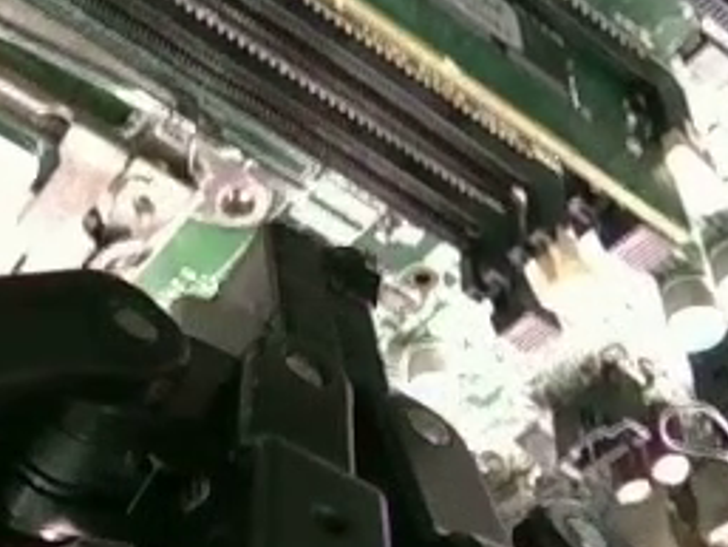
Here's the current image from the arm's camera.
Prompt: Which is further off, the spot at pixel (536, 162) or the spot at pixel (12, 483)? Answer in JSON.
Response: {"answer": "spot at pixel (536, 162)"}

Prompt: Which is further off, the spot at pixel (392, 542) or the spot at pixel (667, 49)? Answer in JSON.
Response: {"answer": "spot at pixel (667, 49)"}

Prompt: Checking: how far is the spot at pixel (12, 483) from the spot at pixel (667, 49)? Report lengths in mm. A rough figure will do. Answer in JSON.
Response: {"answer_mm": 100}

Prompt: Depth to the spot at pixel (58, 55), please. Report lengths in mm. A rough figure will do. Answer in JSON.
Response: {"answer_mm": 152}

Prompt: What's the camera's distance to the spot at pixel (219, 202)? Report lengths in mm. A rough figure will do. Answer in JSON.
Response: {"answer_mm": 168}

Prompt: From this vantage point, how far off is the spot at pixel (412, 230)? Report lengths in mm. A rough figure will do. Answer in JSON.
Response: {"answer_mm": 173}

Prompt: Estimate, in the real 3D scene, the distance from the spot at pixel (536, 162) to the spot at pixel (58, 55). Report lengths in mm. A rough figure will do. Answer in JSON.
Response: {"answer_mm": 67}

